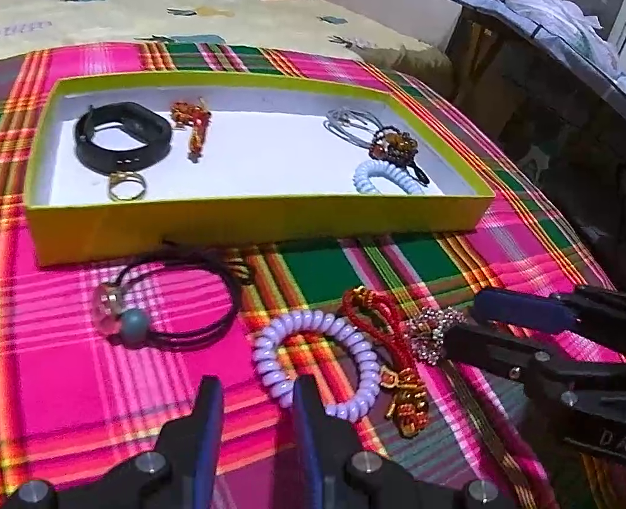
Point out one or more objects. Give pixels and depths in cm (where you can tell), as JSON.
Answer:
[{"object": "dark table", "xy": [546, 42], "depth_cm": 48.7}, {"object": "black cord bracelet", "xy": [173, 308]}, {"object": "black band", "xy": [122, 144]}, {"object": "lilac coil tie", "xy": [319, 359]}, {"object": "yellow-green tray", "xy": [262, 226], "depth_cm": 18.0}]

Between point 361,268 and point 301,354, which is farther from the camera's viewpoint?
point 361,268

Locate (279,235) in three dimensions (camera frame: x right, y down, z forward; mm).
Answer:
(-16, -9, 191)

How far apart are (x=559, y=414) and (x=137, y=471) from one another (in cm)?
13.4

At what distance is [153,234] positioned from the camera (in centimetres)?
15.6

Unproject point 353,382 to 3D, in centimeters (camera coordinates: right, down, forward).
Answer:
(1.8, 5.3, 15.6)

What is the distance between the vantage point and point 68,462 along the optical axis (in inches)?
3.76

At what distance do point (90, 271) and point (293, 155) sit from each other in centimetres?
15.9

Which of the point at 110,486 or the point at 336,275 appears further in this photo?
the point at 336,275

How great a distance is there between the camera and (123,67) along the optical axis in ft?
1.007

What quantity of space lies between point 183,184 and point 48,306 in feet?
0.333

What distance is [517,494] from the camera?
0.135 metres

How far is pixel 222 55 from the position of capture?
1.248 ft

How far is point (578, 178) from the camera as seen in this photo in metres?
0.739

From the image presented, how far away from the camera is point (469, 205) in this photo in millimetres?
244

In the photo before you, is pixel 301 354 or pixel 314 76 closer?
pixel 301 354

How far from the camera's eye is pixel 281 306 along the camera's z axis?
171 millimetres

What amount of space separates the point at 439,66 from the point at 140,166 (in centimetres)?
118.5
